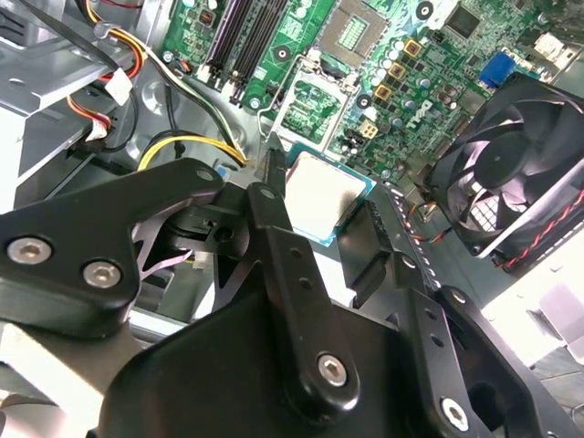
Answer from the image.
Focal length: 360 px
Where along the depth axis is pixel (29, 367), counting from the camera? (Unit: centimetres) approx. 6.2 cm
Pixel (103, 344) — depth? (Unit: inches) approx. 2.5 in
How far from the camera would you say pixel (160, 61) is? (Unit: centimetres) approx. 26.2 cm
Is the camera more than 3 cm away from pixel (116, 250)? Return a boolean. true
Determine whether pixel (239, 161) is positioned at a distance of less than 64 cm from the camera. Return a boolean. true
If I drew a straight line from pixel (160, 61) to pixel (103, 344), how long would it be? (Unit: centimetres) approx. 24.8 cm
